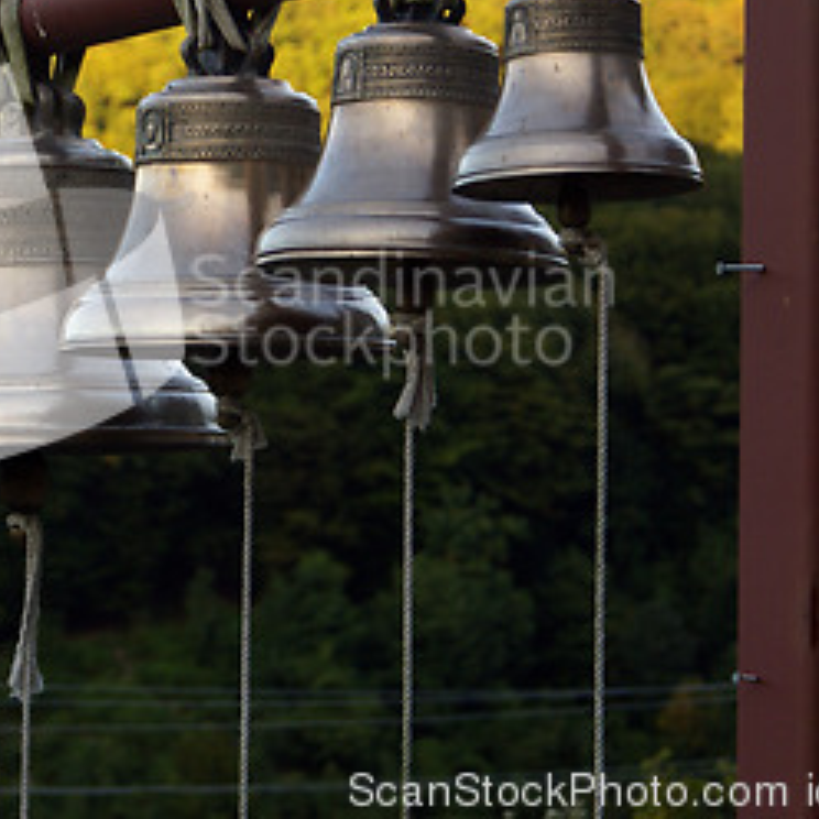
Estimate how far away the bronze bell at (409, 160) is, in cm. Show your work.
Edge pixels: (257, 252), (564, 252)
True size ≈ 31.8 cm
Size in pixels = 564 - 257 = 307 px
Focal length ≈ 5330 px
Distance = focal length * true size / size in pixels = 5330 * 31.8 / 307 = 552.1 cm
